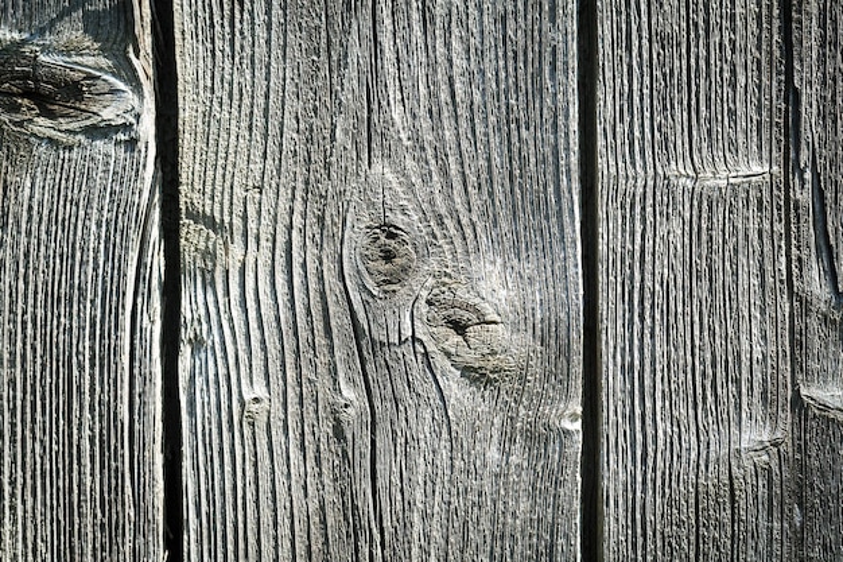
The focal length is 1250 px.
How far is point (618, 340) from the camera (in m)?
0.46
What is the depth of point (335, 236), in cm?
44.8
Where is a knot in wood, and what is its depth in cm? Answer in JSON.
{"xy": [469, 332], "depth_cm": 45.4}
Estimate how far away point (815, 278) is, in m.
0.47
